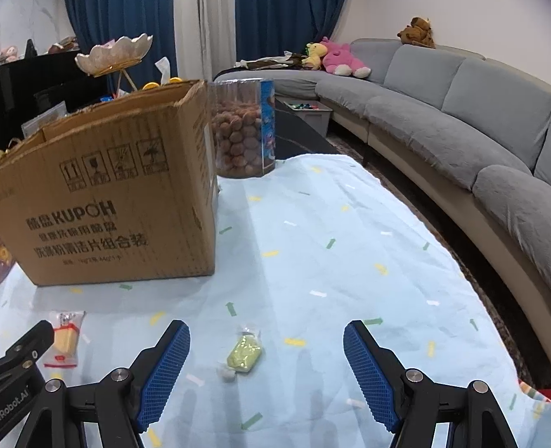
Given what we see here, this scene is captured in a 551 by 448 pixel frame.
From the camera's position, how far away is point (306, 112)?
1.555 m

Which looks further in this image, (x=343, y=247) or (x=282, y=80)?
(x=282, y=80)

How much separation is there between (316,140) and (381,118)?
27.05 inches

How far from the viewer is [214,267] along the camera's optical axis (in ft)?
0.728

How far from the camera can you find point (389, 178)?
4.084ft

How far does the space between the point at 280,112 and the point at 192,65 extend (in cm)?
196.3

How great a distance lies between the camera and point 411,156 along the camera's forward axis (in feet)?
3.003

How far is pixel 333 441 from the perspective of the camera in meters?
0.112

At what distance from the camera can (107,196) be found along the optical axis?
5.98 inches

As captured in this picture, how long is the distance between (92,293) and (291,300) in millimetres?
195

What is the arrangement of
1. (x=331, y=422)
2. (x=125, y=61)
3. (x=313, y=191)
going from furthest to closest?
(x=125, y=61) → (x=313, y=191) → (x=331, y=422)

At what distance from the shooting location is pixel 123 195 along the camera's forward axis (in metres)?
0.154

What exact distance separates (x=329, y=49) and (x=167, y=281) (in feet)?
8.659

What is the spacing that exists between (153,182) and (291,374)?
0.522 ft

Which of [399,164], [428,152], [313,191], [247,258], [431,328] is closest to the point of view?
[431,328]

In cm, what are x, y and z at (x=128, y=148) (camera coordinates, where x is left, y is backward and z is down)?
(9.0, -13.5, -5.0)

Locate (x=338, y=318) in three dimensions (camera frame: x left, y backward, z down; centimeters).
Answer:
(-5.0, -18.7, 7.3)

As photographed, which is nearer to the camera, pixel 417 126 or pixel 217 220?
pixel 217 220

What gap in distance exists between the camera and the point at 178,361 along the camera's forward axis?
0.296ft

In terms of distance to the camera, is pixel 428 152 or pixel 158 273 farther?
pixel 428 152

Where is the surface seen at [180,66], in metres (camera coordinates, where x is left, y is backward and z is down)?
(0.881, -2.002, -1.556)

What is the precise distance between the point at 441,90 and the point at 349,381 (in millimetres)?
1756

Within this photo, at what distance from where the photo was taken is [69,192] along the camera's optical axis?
5.56 inches
